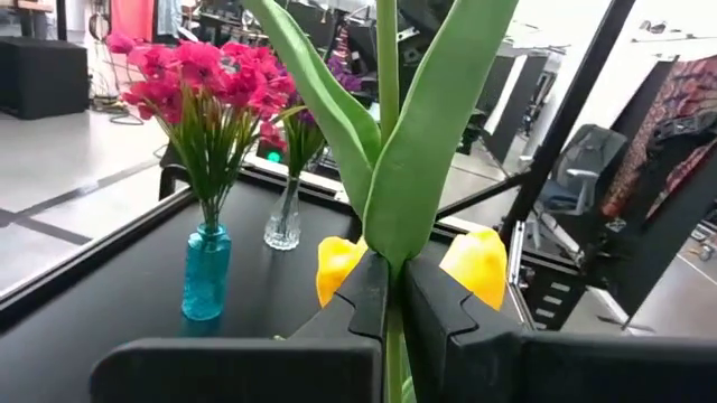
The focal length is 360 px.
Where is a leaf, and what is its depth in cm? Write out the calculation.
Location: (419, 149)
Opposite edges: (399, 117), (458, 139)
Span in pixels = √((458 − 399)² + (139 − 117)²) = 63 px
Physical span ≈ 1.6 cm
Distance = focal length × physical span / span in pixels = 360 × 1.6 / 63 = 9.1 cm
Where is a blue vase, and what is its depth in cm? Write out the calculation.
Location: (210, 242)
Opposite edges: (186, 270), (227, 275)
Span in pixels = √((227 − 186)² + (275 − 270)²) = 41 px
Physical span ≈ 5.2 cm
Distance = focal length × physical span / span in pixels = 360 × 5.2 / 41 = 45.7 cm
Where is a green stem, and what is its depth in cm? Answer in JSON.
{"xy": [387, 26], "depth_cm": 9.9}
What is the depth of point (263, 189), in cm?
90.2
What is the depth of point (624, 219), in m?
0.850
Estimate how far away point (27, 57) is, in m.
2.652
